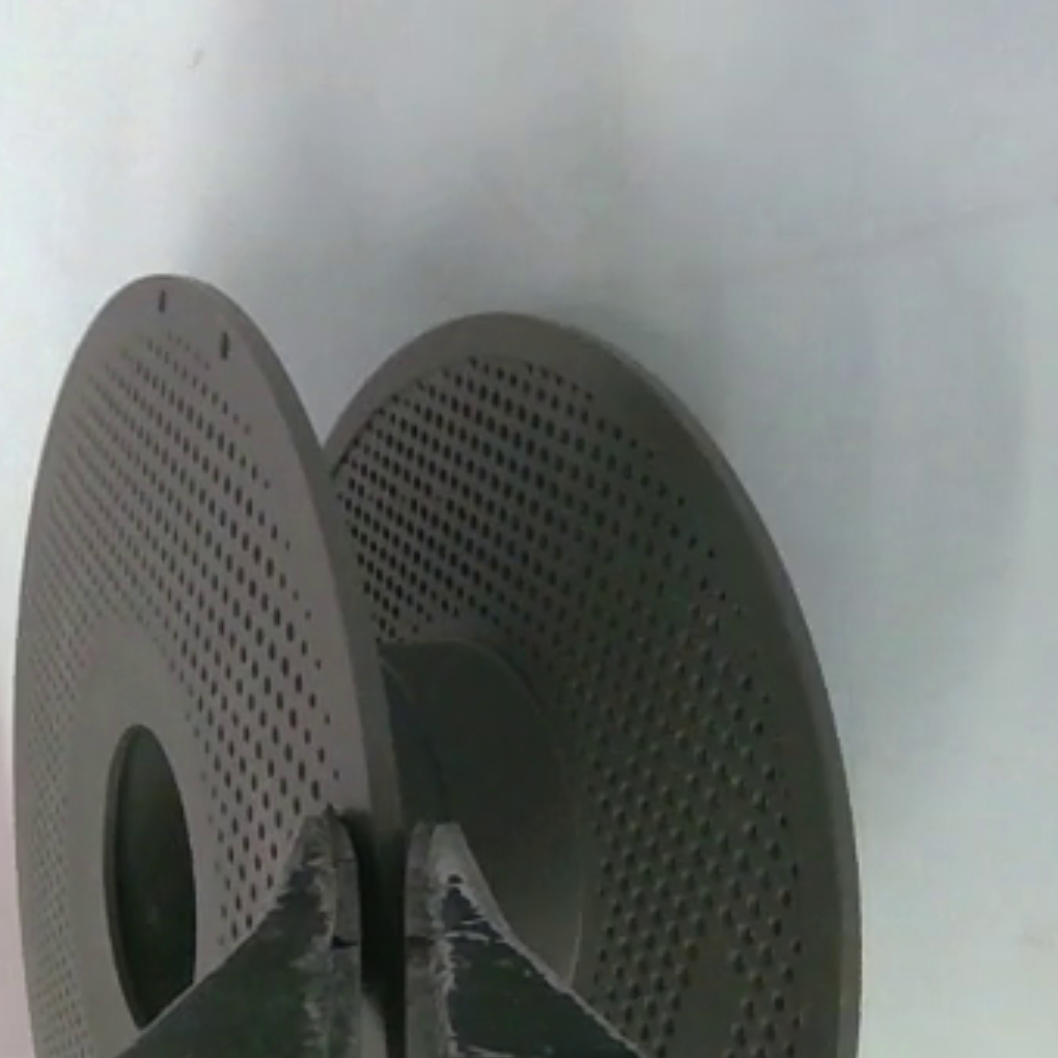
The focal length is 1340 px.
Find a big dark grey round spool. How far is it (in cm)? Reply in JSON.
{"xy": [552, 518], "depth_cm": 22.1}
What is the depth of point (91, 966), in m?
0.218
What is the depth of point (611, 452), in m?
0.212
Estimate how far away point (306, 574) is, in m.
0.149
